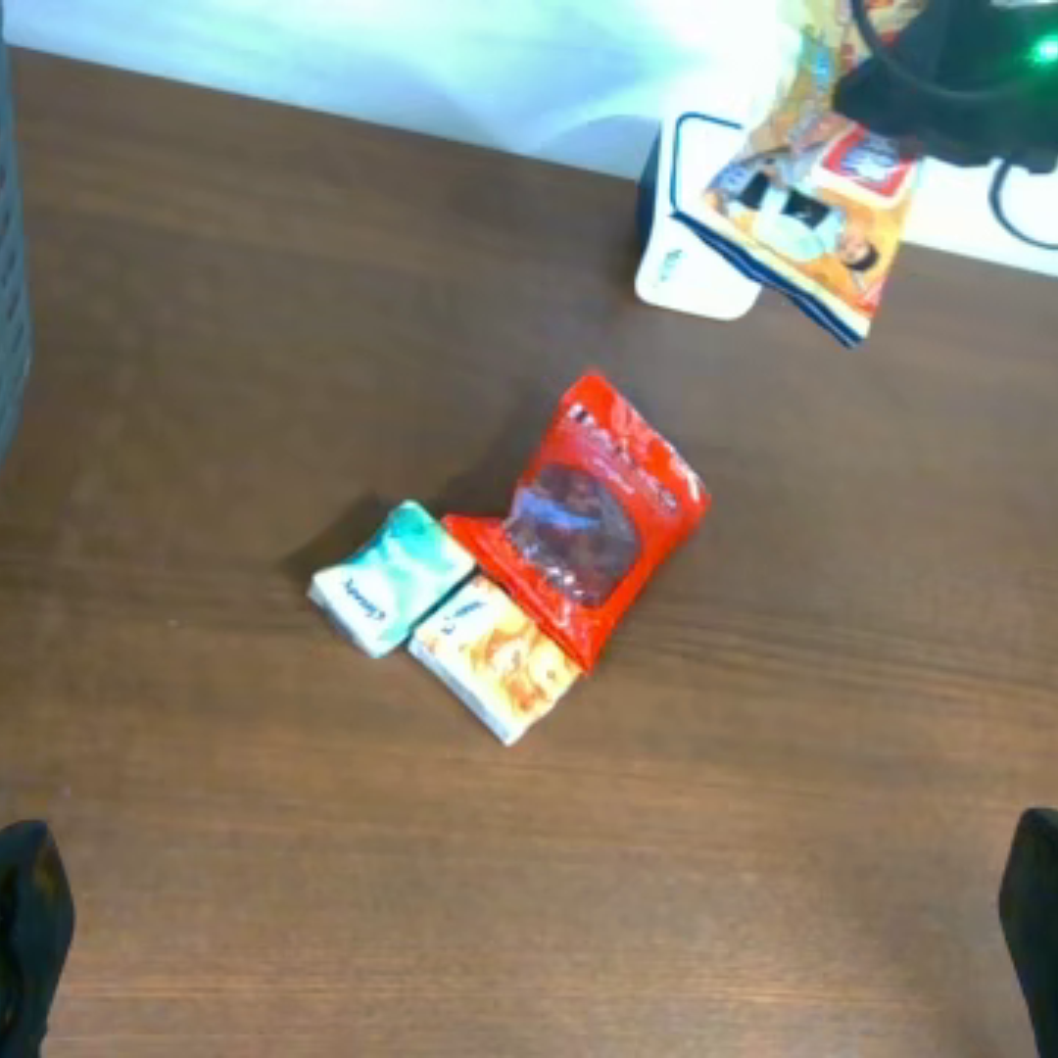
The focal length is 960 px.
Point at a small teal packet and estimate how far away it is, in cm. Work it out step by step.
Pixel: (386, 586)
Edges: (340, 628), (442, 526)
Size in the image = √((442 − 340)² + (628 − 526)²) = 144 px
True size ≈ 7.6 cm
Distance = focal length × true size ÷ size in the image = 960 × 7.6 ÷ 144 = 50.7 cm
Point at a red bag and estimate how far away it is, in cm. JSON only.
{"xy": [609, 495], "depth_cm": 54.7}
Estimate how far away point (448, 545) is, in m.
0.507
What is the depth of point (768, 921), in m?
0.482
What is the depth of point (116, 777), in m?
0.438
